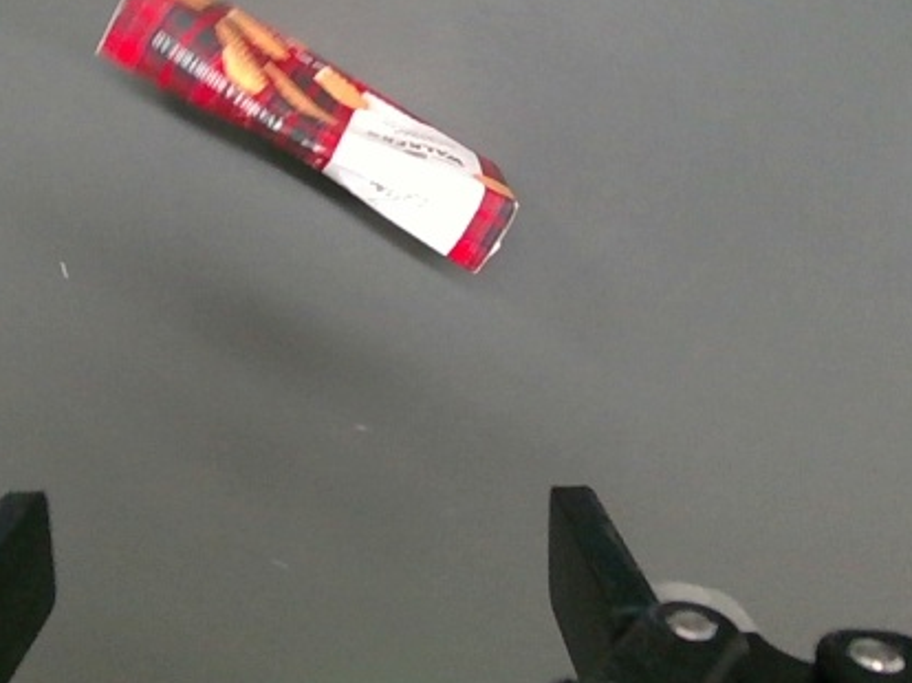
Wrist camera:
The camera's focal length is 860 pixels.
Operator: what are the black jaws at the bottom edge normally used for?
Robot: They're used to grip and pick up objects.
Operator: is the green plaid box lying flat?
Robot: The plaid box is lying flat, but it's mainly red, not green.
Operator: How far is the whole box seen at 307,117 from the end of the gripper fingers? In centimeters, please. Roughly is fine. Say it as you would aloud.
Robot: twenty-seven centimetres
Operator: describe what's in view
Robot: A red plaid Walkers shortbread box with a white label lies on a plain grey surface, with black gripper jaws at the bottom of the frame.
